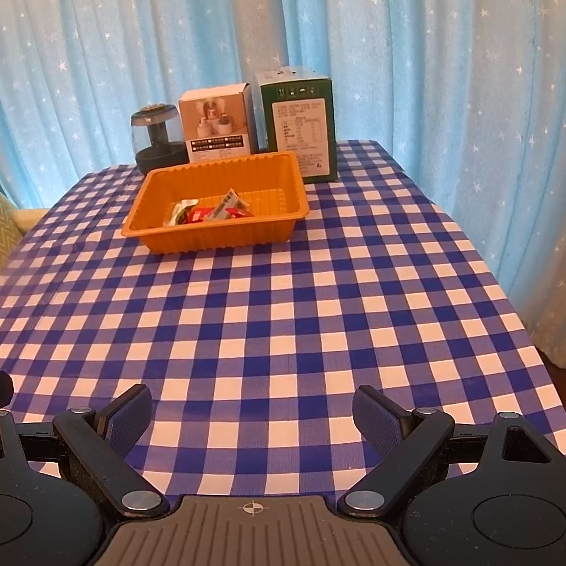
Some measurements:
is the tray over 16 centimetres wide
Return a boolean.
True
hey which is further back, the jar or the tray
jar
